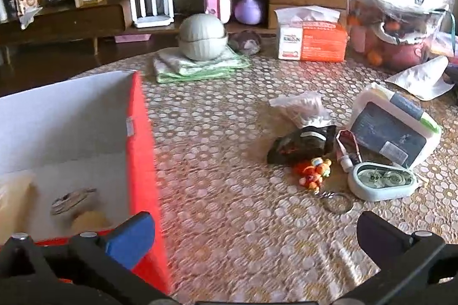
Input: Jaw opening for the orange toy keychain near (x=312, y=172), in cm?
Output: 4
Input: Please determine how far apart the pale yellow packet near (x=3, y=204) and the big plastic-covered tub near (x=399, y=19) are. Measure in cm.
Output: 67
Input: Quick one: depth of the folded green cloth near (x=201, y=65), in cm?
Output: 53
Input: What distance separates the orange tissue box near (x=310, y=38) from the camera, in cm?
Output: 55
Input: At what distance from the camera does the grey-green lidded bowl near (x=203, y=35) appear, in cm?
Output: 51
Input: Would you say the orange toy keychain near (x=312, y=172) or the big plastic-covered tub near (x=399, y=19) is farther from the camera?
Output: big plastic-covered tub
